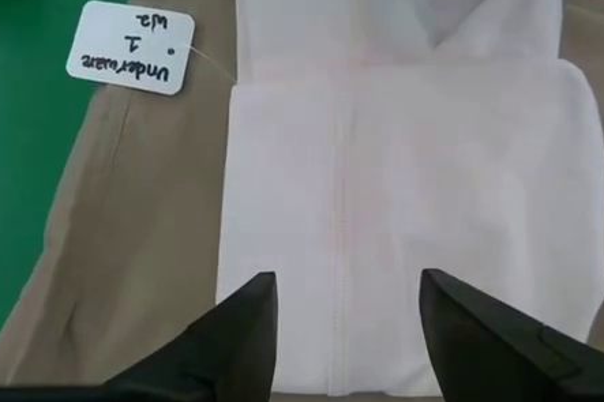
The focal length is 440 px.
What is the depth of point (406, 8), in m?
0.170
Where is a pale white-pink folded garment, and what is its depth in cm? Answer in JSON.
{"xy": [415, 230], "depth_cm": 16.2}
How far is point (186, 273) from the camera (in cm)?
17.0
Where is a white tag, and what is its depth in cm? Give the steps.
Position in the image: (131, 47)
Edges: (125, 86), (140, 5)
Size in the image = √((140 - 125)² + (86 - 5)²) = 82 px
Actual size ≈ 3.6 cm
Distance = focal length × actual size / size in the image = 440 × 3.6 / 82 = 19.3 cm
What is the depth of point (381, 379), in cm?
15.6
